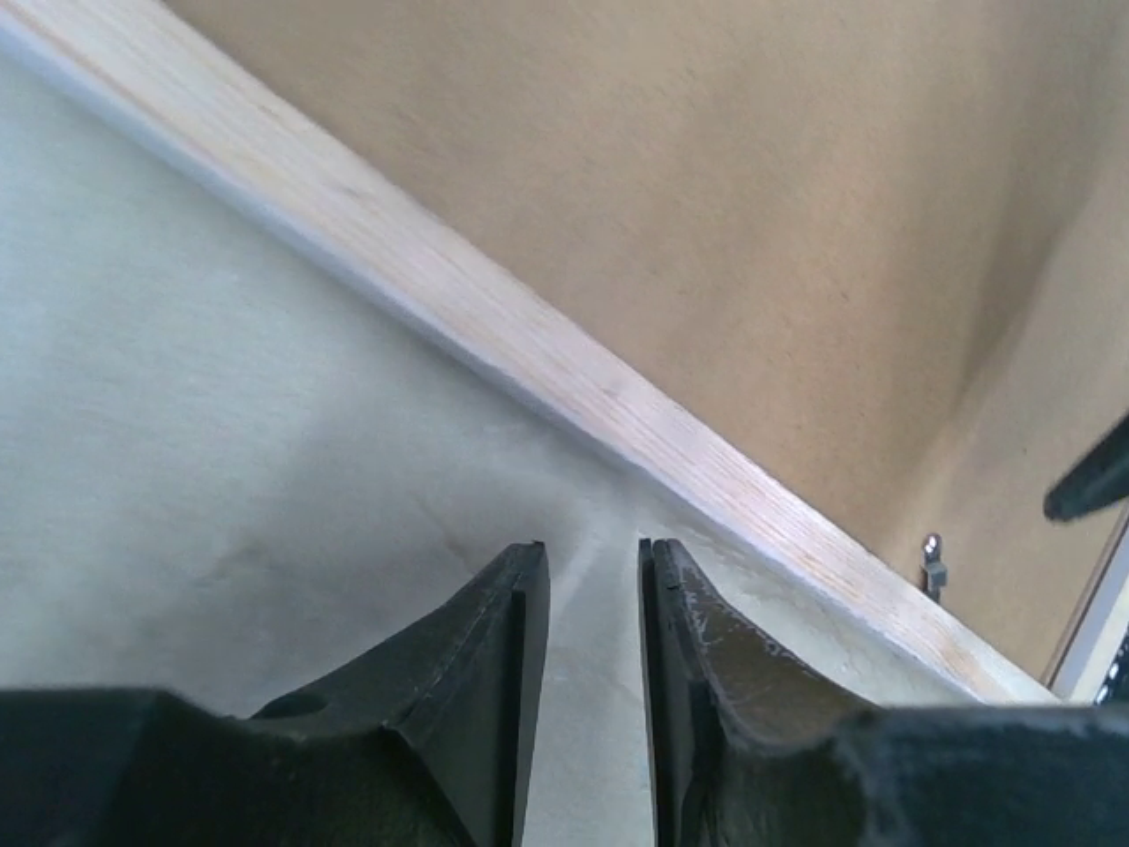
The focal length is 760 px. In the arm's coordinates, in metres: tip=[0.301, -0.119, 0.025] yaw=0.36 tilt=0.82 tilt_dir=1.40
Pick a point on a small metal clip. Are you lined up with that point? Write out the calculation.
Small metal clip: at (934, 565)
Where the gripper would land if lowered straight down: (570, 542)
Gap right in the picture: about 0.112 m
Gap up in the picture: about -0.022 m
Picture right, in the arm's axes = (cos(yaw), sin(yaw)) = (cos(0.36), sin(0.36)) = (0.936, 0.352)
Picture up, in the arm's axes = (-sin(yaw), cos(yaw)) = (-0.352, 0.936)
Move = gap right * picture right + gap up * picture up = 0.112 * (0.936, 0.352) + (-0.022) * (-0.352, 0.936) = (0.113, 0.019) m
Target = tip + move = (0.301, -0.119) + (0.113, 0.019) = (0.414, -0.100) m
Length of the move = sqrt(0.113^2 + 0.019^2) = 0.115 m
Lined up (within 0.02 m)? 0.115 >= 0.02, so no
